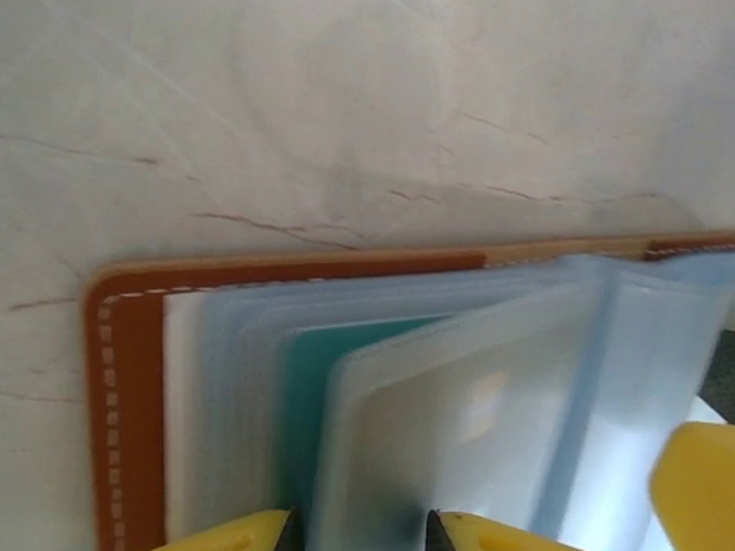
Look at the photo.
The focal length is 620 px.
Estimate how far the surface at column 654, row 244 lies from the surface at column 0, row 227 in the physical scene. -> 0.112 meters
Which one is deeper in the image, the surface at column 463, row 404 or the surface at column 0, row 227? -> the surface at column 463, row 404
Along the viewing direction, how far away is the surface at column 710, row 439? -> 0.090 meters
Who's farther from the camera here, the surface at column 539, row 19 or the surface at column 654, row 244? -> the surface at column 654, row 244
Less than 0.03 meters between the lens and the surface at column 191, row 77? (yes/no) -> no
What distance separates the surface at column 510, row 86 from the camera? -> 0.093 meters
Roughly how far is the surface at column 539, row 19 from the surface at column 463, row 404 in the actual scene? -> 0.059 meters
